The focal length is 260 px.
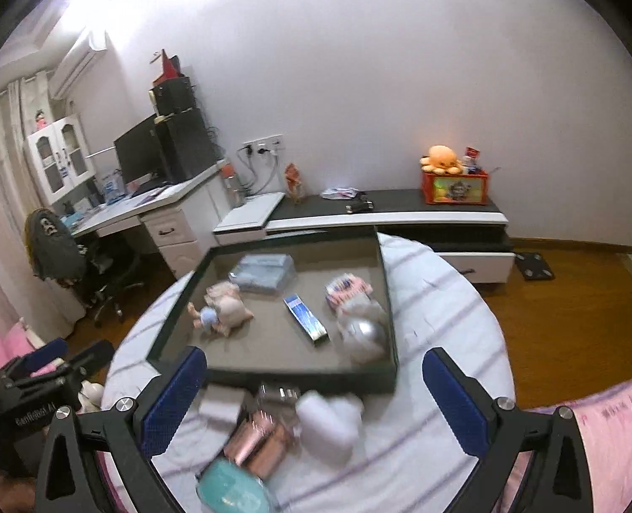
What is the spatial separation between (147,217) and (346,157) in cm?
110.2

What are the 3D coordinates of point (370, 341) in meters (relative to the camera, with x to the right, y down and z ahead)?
(0.052, 0.080, 0.233)

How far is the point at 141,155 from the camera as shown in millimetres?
1323

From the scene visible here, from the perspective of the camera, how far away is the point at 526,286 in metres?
1.084

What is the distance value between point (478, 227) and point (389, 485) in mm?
1181

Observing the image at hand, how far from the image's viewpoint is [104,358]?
0.408 feet

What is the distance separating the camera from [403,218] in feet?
3.575

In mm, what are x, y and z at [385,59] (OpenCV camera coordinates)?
(341, -979, 967)

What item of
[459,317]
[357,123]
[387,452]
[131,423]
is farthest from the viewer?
[357,123]

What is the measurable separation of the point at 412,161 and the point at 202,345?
132.9cm

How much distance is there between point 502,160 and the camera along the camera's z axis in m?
1.108

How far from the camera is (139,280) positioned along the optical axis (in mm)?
1903

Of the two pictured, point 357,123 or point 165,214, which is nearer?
point 165,214

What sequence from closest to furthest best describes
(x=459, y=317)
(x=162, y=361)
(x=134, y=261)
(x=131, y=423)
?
1. (x=131, y=423)
2. (x=162, y=361)
3. (x=459, y=317)
4. (x=134, y=261)

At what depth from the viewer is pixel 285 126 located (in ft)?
4.213

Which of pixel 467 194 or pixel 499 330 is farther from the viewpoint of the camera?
pixel 467 194

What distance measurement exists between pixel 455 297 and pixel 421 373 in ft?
0.397

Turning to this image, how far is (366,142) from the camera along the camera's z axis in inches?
49.74

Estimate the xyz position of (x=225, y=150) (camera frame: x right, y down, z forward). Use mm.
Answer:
(-542, -651, 1418)

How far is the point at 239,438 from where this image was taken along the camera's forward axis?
0.574 ft

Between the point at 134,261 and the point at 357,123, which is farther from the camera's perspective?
the point at 134,261

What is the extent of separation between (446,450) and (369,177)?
1373mm

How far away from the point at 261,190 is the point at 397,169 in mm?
809
